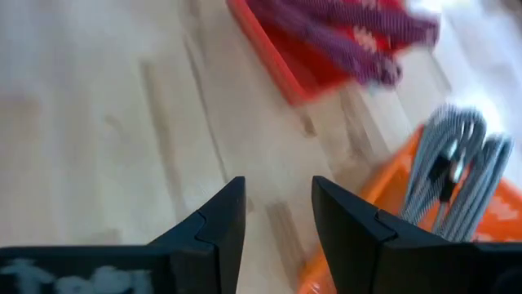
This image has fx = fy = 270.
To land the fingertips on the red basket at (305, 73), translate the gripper 3.1 centimetres right, 3.2 centimetres up and 15.4 centimetres forward.
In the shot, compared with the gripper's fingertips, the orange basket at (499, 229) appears lower.
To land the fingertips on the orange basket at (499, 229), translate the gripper 16.7 centimetres right, 7.0 centimetres down and 6.5 centimetres forward.
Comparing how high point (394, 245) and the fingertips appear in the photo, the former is lower.
